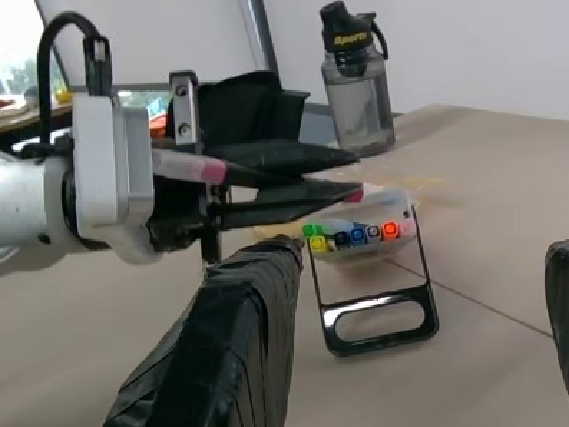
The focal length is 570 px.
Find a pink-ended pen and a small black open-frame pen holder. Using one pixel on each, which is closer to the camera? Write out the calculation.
Pink-ended pen: at (174, 165), depth ≈ 26.8 cm
Small black open-frame pen holder: at (419, 294), depth ≈ 37.6 cm
Compare the depths: 26.8 < 37.6
Closer to the camera: pink-ended pen
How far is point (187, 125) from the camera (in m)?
0.296
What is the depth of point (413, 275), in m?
0.428
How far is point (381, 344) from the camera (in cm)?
36.5
